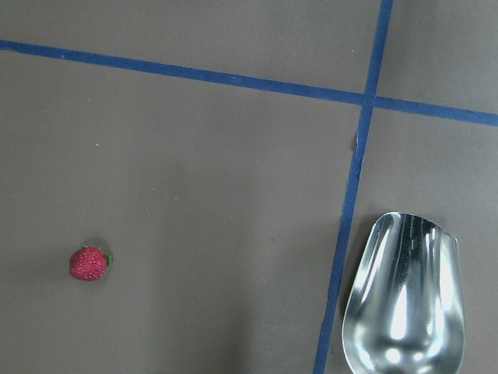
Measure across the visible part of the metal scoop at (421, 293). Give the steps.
Actual size ≈ 9.3 cm
Edge pixels: (350, 293), (461, 293)
Size in the image = 461 - 350 = 111 px
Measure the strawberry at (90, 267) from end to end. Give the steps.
Actual size ≈ 3.0 cm
Edge pixels: (90, 246), (90, 280)
Size in the image = 280 - 246 = 34 px
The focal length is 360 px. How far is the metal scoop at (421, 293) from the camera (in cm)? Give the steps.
Depth = focal length × actual size / size in the image = 360 × 9.3 / 111 = 30.2 cm
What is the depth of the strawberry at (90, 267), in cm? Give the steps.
Depth = focal length × actual size / size in the image = 360 × 3.0 / 34 = 31.8 cm
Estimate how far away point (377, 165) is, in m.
0.319
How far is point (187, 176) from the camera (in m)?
0.332
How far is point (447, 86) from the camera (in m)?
0.313
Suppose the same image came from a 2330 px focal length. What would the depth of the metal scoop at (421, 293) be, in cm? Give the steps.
Depth = focal length × actual size / size in the image = 2330 × 9.3 / 111 = 195.2 cm
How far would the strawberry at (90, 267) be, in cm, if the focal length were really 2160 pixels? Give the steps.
Depth = focal length × actual size / size in the image = 2160 × 3.0 / 34 = 190.6 cm
